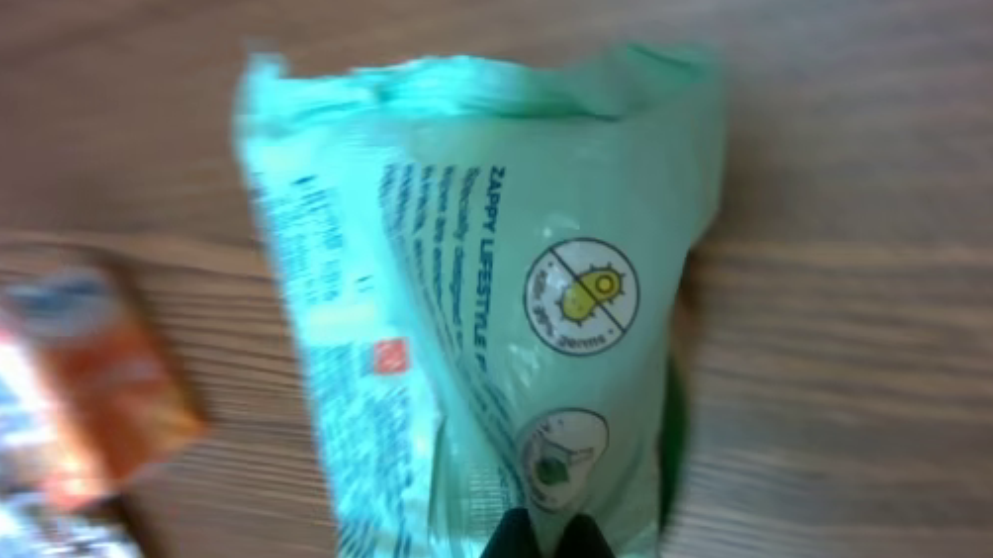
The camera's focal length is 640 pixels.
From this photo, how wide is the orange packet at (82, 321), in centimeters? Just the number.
3.7

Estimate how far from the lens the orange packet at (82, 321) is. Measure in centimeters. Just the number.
22.1

